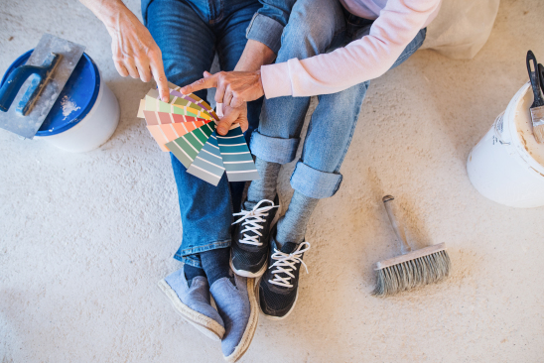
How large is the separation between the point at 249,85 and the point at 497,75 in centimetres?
91

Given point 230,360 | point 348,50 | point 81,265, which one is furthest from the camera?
point 81,265

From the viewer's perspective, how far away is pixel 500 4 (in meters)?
1.14

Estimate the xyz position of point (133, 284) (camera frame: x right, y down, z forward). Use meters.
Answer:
(-0.38, 0.28, 0.93)

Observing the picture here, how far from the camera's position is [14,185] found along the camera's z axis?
3.28 ft

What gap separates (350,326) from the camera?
90 cm

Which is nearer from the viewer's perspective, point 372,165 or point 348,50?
point 348,50

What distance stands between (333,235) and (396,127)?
1.31 feet

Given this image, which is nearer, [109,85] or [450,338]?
[450,338]

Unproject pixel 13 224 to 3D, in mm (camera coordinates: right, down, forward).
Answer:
(-736, 123, 972)

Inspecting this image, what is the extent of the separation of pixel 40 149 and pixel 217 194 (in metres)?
0.61

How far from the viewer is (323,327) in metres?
0.90

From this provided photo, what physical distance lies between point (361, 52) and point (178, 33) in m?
0.45

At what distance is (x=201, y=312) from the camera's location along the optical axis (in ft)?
2.52

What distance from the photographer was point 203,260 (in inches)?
33.7

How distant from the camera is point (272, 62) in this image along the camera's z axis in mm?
780

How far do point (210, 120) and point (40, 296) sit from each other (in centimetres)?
70

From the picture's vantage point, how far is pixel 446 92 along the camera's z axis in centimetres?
107

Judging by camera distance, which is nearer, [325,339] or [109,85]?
[325,339]

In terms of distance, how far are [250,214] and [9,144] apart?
0.78 metres

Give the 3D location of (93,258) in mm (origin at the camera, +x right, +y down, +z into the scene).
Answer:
(-498, 216, 948)

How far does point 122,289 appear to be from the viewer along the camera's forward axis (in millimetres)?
927

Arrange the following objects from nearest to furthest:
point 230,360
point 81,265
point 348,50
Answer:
point 348,50
point 230,360
point 81,265
